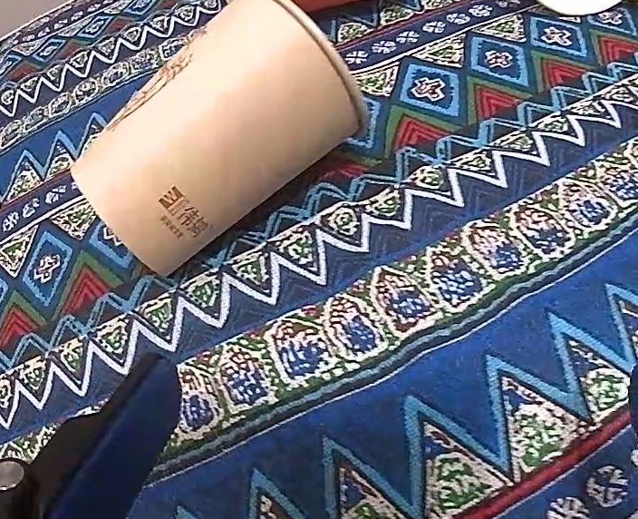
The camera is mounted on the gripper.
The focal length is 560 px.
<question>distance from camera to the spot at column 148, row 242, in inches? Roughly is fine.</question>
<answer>Approximately 7 in.</answer>
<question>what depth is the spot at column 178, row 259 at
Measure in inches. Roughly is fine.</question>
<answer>Approximately 7 in.</answer>
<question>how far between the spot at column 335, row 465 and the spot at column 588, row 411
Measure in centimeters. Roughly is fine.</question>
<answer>Approximately 7 cm.</answer>
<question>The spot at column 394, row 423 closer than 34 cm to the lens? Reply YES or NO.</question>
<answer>YES.</answer>
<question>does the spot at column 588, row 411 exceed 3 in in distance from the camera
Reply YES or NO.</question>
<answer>YES.</answer>
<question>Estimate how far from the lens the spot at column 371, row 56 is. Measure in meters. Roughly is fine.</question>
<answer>Approximately 0.25 m.</answer>
